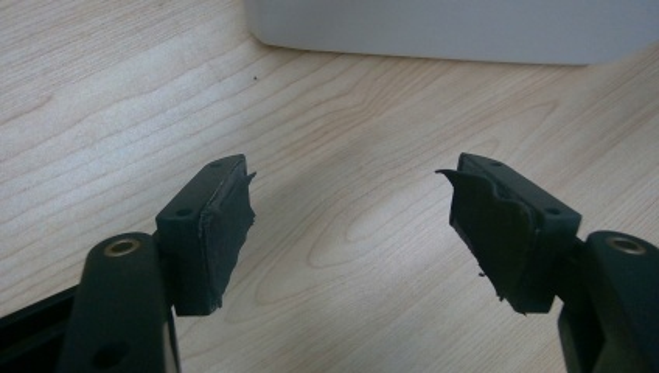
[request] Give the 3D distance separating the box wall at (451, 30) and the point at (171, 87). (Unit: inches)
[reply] 5.5 in
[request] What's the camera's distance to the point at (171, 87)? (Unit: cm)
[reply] 16.7 cm, roughly.
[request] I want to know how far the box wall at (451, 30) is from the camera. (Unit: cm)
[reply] The camera is 16.3 cm from the box wall at (451, 30).
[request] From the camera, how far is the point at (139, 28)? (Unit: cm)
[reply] About 16.8 cm from the camera.
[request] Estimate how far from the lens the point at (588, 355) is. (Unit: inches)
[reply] Depth: 2.5 in.
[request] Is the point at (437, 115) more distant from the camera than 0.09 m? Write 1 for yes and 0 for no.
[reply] 1
